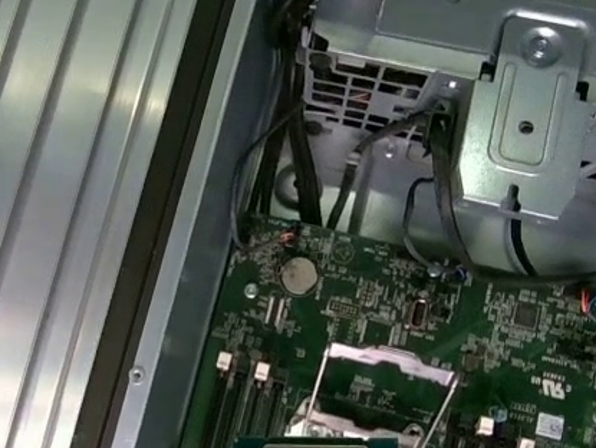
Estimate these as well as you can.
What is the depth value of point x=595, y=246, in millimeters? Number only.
333

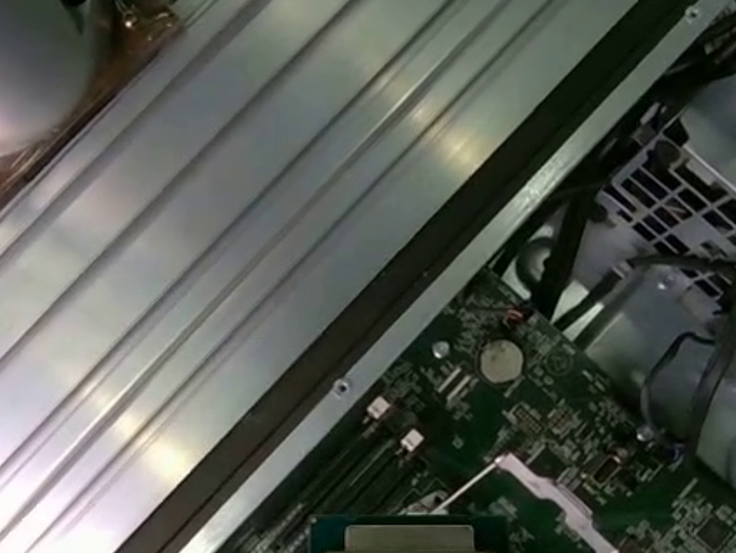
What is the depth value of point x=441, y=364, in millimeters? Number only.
325

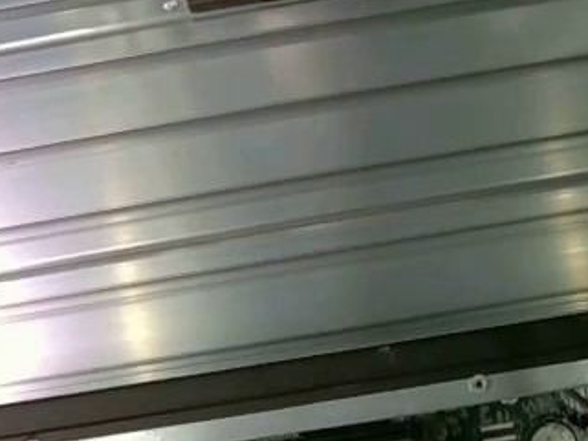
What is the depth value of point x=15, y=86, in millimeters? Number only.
395

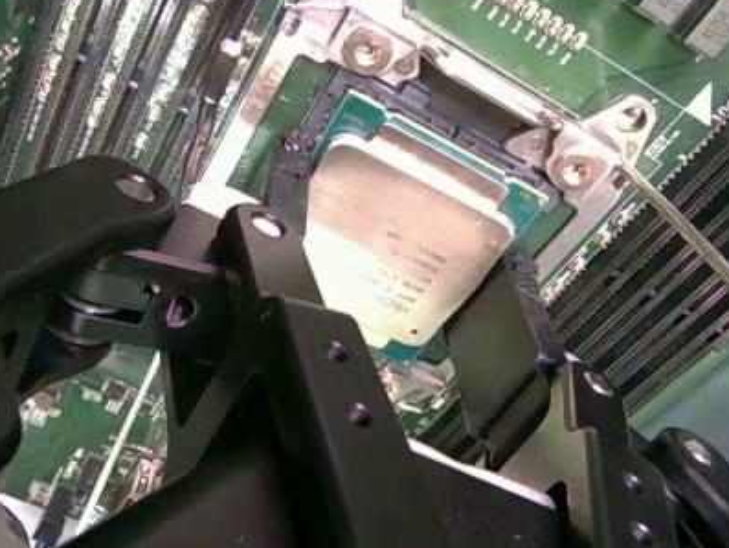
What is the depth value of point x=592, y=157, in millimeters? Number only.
140

